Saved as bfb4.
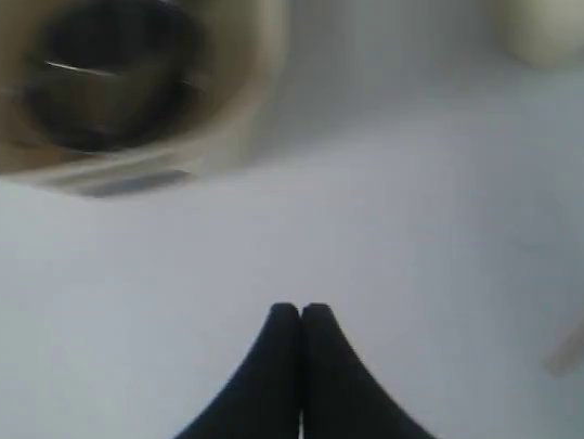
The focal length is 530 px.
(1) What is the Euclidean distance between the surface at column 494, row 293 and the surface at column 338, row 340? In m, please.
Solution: 0.337
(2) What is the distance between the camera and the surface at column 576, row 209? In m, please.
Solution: 0.410
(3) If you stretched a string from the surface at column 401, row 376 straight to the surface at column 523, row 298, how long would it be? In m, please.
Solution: 0.108
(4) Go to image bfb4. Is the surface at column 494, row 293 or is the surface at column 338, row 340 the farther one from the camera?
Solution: surface at column 494, row 293
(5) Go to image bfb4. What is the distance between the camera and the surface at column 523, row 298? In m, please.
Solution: 0.400
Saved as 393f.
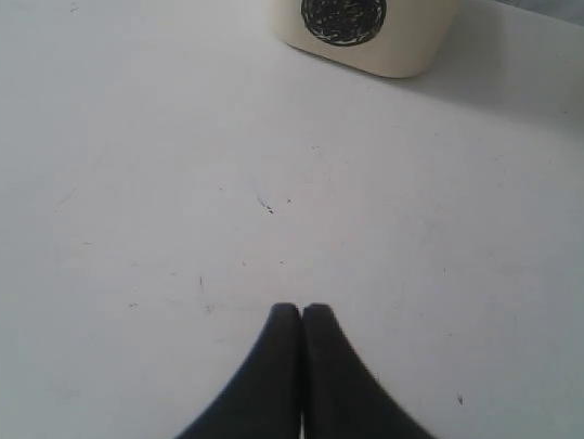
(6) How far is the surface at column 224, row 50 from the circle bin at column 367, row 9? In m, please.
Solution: 0.121
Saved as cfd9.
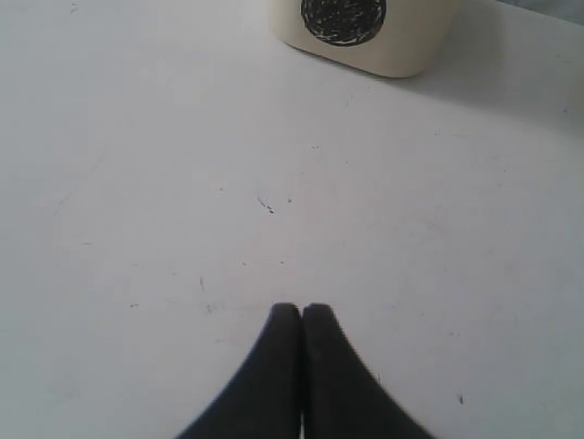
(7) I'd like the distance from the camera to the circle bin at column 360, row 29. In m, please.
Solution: 0.373
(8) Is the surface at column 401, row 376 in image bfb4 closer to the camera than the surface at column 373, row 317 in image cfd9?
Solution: No.
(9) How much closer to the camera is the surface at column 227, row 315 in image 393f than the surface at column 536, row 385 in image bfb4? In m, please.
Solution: 0.125
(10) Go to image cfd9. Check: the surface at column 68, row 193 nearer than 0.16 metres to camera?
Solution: No.
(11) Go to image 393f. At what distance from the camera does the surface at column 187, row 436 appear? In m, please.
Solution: 0.070
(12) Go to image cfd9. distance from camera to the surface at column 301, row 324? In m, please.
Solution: 0.105
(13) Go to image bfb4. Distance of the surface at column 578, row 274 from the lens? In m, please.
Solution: 0.402
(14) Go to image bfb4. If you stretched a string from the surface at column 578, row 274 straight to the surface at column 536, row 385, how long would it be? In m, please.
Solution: 0.088
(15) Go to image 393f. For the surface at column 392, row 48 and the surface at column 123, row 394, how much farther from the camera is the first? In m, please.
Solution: 0.207
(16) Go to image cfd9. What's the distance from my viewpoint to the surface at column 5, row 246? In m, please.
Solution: 0.238
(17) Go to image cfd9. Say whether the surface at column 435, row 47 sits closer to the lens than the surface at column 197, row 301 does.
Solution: No.
